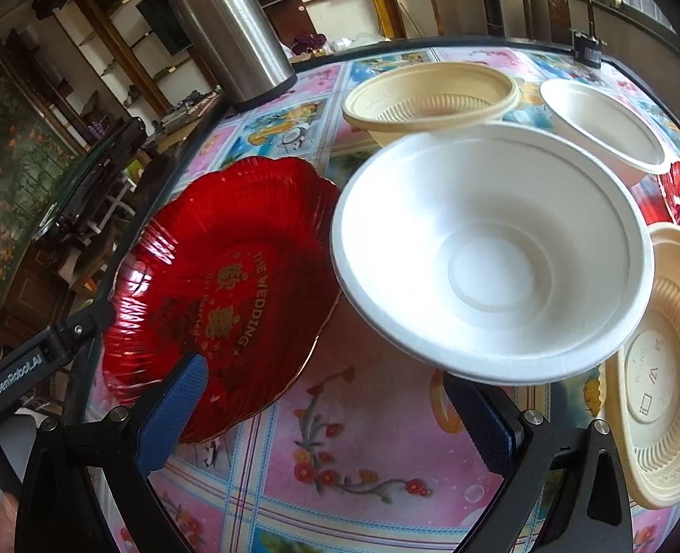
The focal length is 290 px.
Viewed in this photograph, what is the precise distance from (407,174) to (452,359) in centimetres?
11.7

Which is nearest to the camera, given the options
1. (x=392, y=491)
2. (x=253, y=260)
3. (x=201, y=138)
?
(x=392, y=491)

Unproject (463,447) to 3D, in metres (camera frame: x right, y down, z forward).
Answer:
(0.061, 0.083, 0.112)

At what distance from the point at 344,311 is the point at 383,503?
0.368ft

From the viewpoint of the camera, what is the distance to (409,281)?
14.4 cm

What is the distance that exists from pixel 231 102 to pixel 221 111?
0.059 m

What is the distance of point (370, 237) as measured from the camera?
13.8 cm

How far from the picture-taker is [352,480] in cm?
11.9

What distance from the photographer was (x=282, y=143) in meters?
0.295

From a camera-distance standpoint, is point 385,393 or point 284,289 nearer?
point 385,393

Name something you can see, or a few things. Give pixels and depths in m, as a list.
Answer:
- desk [350, 461]: 0.125 m
- white bowl [491, 258]: 0.148 m

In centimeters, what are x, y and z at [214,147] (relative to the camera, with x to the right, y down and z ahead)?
(-18.0, -18.8, 35.6)

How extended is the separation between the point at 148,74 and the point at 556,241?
3057mm

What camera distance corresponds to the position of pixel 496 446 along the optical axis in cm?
6.3

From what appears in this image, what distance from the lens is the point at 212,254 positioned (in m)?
0.227

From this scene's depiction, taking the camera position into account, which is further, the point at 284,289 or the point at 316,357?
the point at 284,289

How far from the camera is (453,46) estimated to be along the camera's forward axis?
0.345m

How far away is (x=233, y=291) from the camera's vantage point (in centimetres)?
20.2
